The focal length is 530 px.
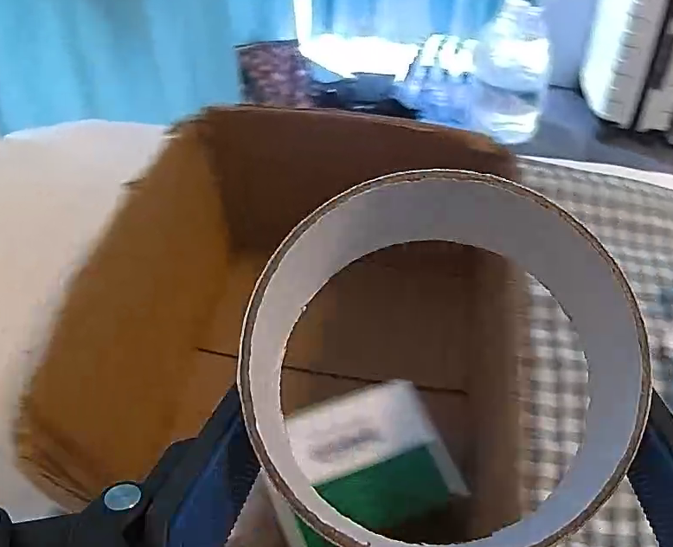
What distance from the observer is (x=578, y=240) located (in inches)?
3.91

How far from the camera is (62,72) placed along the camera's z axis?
758mm

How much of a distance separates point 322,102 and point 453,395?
1403 millimetres

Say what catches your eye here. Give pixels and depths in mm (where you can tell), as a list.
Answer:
- wide cardboard tape roll (600, 314): 101 mm
- open cardboard box (150, 279): 323 mm
- green-and-white carton (375, 461)

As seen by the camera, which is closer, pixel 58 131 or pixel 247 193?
pixel 247 193

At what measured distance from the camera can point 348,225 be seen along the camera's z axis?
0.378 ft

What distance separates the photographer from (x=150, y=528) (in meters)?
0.07

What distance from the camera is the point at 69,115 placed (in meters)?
0.81

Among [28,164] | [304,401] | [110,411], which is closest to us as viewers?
[110,411]

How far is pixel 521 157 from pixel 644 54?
1.30 m

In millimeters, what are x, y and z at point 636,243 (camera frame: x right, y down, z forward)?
(277, -26, 439)

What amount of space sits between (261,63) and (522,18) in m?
0.81

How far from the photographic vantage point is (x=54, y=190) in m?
0.52

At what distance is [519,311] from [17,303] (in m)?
0.43

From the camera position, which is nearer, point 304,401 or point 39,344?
point 304,401

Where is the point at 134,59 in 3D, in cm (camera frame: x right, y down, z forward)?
(-40.0, -39.2, 90.5)

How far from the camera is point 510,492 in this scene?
0.20m

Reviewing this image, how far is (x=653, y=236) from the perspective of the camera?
0.44 m
